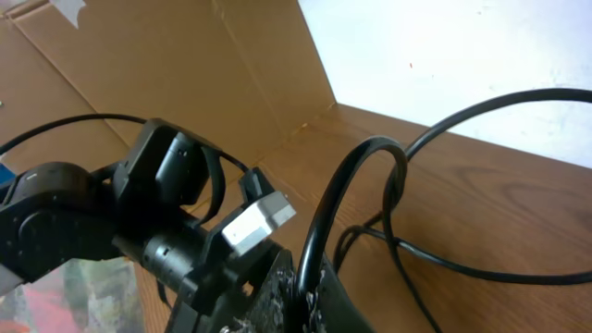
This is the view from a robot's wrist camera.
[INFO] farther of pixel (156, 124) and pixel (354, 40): Pixel (354, 40)
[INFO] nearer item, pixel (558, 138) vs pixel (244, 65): Pixel (558, 138)
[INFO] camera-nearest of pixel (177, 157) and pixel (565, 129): Pixel (177, 157)
